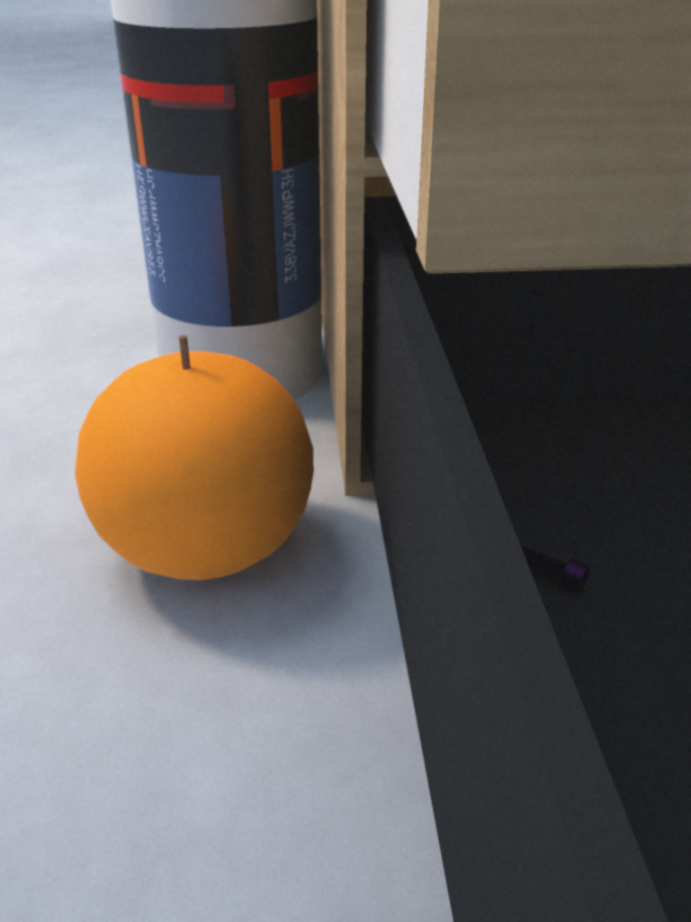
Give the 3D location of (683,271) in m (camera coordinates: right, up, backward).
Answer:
(0.132, 0.074, -0.334)

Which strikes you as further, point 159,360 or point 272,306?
point 272,306

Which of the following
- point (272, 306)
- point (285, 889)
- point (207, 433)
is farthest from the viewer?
point (272, 306)

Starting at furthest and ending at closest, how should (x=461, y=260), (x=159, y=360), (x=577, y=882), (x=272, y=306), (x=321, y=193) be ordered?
(x=321, y=193) > (x=272, y=306) > (x=159, y=360) > (x=461, y=260) > (x=577, y=882)

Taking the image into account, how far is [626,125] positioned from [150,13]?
200mm

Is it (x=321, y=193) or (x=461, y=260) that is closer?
(x=461, y=260)

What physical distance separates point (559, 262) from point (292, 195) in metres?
0.18

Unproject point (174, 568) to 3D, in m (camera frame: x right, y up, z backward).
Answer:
(-0.051, -0.032, -0.255)

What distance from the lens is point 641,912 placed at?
3.67 inches

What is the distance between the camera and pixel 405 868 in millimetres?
198

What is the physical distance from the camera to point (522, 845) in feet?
0.40

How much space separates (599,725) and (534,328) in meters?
0.17

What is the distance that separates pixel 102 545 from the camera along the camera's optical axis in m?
0.30

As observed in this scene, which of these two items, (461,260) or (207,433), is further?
(207,433)

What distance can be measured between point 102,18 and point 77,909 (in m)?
1.72

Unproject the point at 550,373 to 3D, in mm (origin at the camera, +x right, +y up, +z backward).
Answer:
(85, 36, -354)

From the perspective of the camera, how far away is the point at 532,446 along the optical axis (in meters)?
0.33

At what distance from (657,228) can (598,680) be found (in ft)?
0.41

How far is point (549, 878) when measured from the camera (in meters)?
0.11

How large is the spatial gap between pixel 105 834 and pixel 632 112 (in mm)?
195

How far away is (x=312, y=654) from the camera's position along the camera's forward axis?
254mm

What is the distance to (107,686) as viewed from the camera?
0.24 meters

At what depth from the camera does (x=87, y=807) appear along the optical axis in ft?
0.69
